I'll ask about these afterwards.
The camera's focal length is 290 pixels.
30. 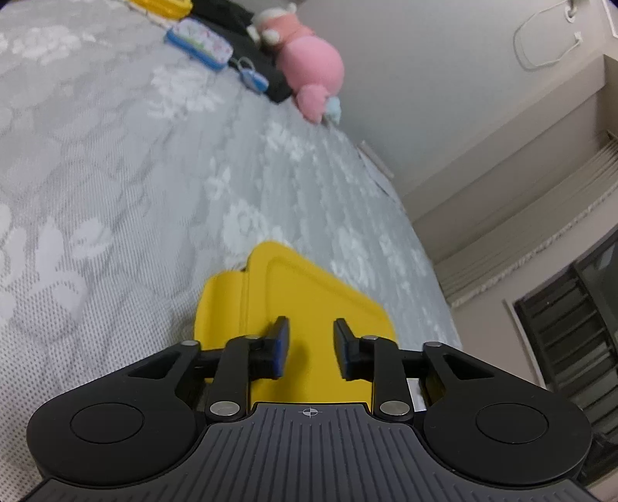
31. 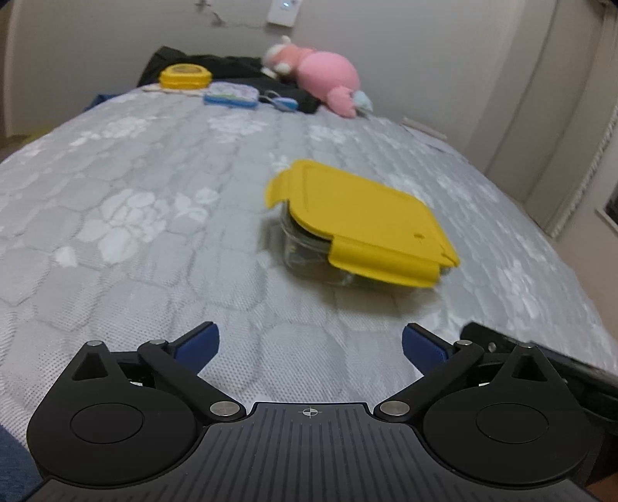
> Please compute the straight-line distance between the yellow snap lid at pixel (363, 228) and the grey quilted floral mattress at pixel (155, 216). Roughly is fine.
Approx. 223 mm
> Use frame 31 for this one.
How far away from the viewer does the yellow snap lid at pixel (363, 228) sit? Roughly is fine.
Approx. 270 mm
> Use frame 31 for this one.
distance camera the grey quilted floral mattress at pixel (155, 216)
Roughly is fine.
Approx. 286 mm
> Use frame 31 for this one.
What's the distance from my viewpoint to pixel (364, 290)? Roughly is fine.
Approx. 307 mm
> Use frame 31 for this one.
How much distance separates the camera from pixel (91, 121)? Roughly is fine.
Approx. 433 mm
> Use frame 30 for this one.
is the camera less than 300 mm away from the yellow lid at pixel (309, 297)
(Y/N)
Y
